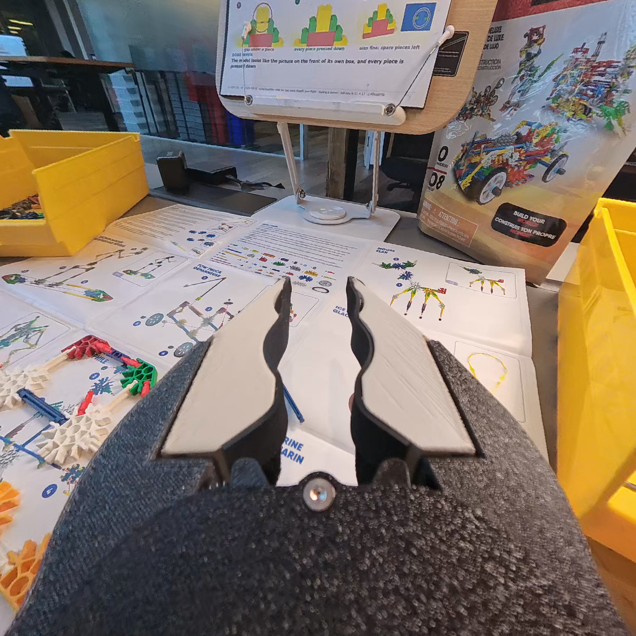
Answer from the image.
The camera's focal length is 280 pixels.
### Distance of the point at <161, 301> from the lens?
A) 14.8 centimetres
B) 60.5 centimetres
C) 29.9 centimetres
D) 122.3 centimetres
C)

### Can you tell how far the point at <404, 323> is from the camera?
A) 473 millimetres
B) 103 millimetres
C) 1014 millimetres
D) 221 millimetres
B)

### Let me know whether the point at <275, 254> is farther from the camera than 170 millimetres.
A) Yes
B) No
A)

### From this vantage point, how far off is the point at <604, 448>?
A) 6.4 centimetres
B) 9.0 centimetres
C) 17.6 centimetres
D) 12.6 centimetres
D)

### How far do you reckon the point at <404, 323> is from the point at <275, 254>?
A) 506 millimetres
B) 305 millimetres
B)

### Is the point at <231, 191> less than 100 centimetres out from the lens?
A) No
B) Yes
B)

